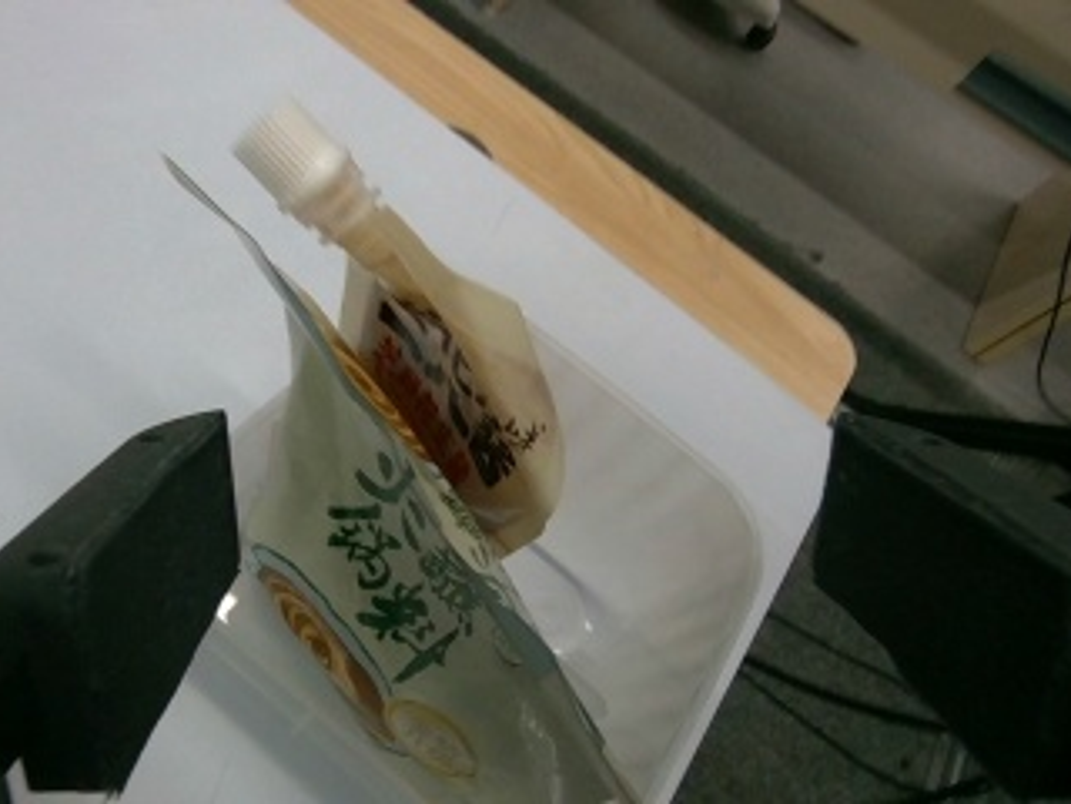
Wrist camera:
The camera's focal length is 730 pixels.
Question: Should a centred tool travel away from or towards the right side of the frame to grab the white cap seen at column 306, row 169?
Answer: away from

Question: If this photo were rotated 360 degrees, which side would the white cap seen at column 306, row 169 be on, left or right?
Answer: left

